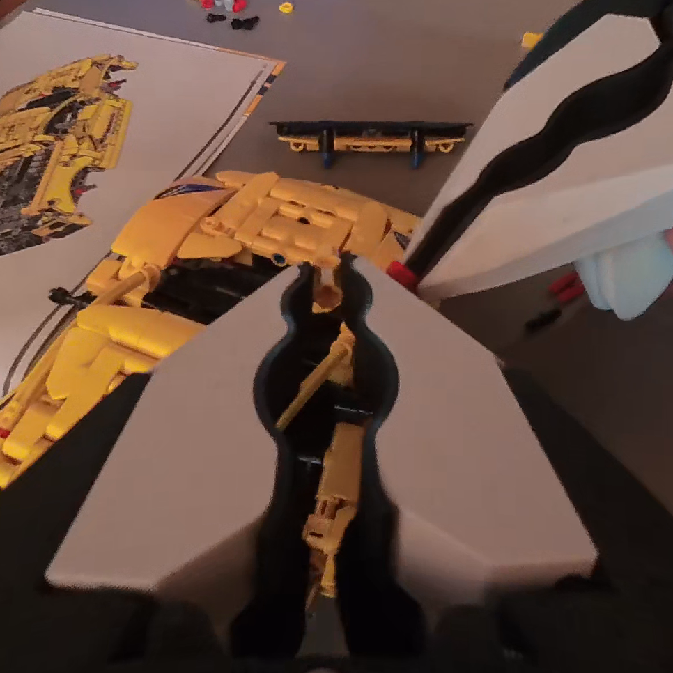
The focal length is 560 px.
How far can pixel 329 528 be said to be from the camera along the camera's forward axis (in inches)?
6.39

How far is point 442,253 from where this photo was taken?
0.14 metres

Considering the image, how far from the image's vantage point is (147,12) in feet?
1.25

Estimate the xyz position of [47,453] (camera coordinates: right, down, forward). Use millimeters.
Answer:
(-41, 16, 80)

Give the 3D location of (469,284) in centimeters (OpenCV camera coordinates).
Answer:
(3.2, -1.3, 13.4)

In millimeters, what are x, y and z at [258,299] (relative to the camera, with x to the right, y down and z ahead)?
(-16, -8, 114)

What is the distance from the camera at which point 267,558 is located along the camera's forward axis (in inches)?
2.84

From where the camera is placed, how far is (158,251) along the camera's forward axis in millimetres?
212

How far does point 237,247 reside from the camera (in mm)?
214

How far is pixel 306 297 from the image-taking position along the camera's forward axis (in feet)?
0.40

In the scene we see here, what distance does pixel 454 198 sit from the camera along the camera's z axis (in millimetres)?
136

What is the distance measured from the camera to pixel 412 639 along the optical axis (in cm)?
17.2
